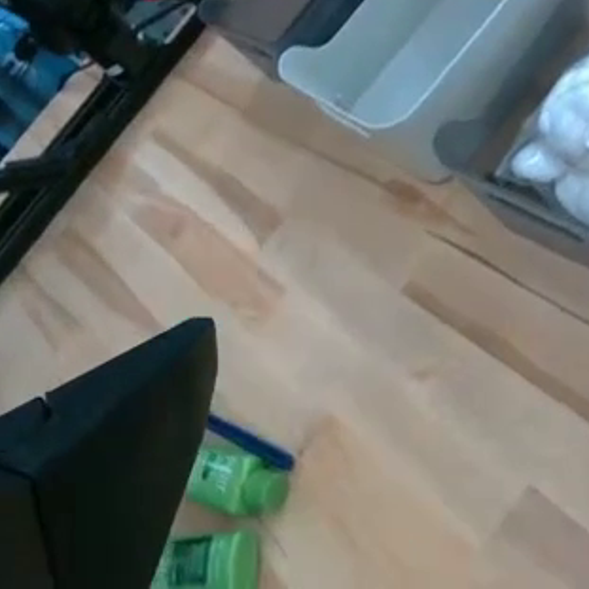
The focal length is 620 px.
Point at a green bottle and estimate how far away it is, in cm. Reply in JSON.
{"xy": [233, 485], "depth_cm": 37.1}
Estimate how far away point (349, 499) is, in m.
0.359
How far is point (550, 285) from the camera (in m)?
0.359
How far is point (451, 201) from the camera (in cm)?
41.9
